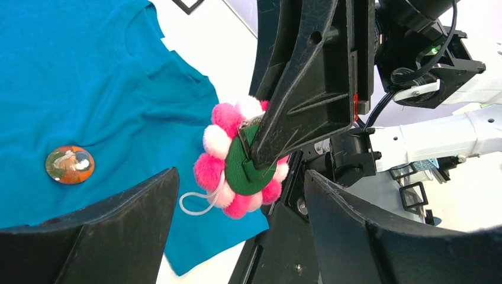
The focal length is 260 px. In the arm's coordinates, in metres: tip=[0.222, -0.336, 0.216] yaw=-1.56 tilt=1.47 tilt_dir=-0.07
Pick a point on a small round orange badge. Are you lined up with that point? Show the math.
Small round orange badge: at (70, 161)
Spot straight below the gripper: (240, 174)
Error right in the image ≈ -0.080 m
Error up in the image ≈ 0.061 m
Image right, in the arm's axes = (cos(yaw), sin(yaw)) = (cos(-1.56), sin(-1.56)) = (0.011, -1.000)
Image up, in the arm's axes = (-sin(yaw), cos(yaw)) = (1.000, 0.011)
Move = error right × image right + error up × image up = -0.080 × (0.011, -1.000) + 0.061 × (1.000, 0.011) = (0.060, 0.081) m
New position = tip + move = (0.222, -0.336) + (0.060, 0.081) = (0.282, -0.255) m
Length of the move = √(0.060² + 0.081²) = 0.101 m
Lined up (within 0.02 m)? 0.101 ≥ 0.02, so no
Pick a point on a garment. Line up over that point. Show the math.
Garment: at (103, 93)
Spot straight below the gripper: (240, 174)
Error right in the image ≈ -0.076 m
Error up in the image ≈ 0.160 m
Image right, in the arm's axes = (cos(yaw), sin(yaw)) = (cos(-1.56), sin(-1.56)) = (0.011, -1.000)
Image up, in the arm's axes = (-sin(yaw), cos(yaw)) = (1.000, 0.011)
Move = error right × image right + error up × image up = -0.076 × (0.011, -1.000) + 0.160 × (1.000, 0.011) = (0.159, 0.078) m
New position = tip + move = (0.222, -0.336) + (0.159, 0.078) = (0.381, -0.258) m
Length of the move = √(0.159² + 0.078²) = 0.177 m
Already lined up (within 0.02 m)? 0.177 ≥ 0.02, so no
